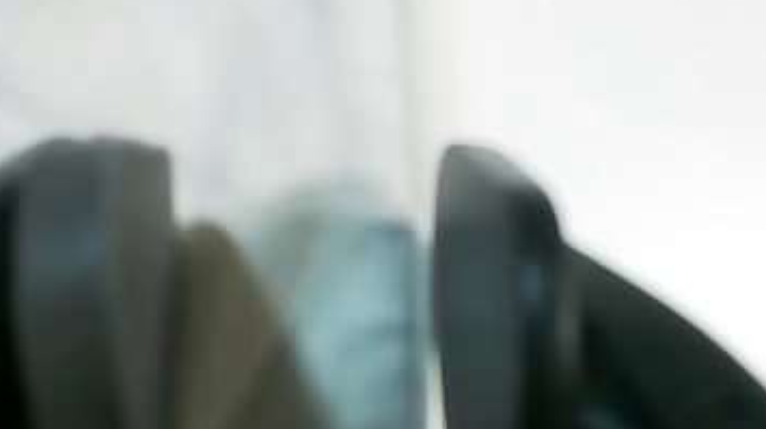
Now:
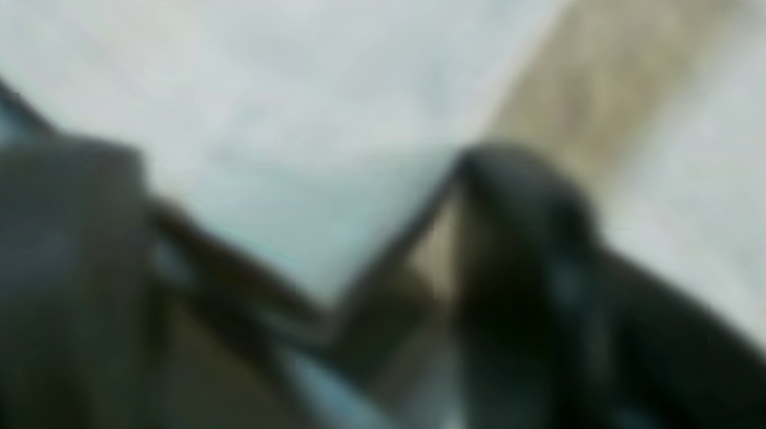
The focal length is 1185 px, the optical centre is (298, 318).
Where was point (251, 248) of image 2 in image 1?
moved
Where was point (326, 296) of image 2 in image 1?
moved
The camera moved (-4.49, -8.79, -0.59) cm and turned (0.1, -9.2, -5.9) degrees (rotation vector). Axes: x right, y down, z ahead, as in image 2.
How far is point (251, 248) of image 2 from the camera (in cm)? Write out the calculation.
Same point in image 1: it moved, so can't triangulate
Depth by eye ≈ 11.0 cm
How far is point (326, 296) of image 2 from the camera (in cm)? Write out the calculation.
Same point in image 1: it moved, so can't triangulate
Depth by eye ≈ 10.9 cm
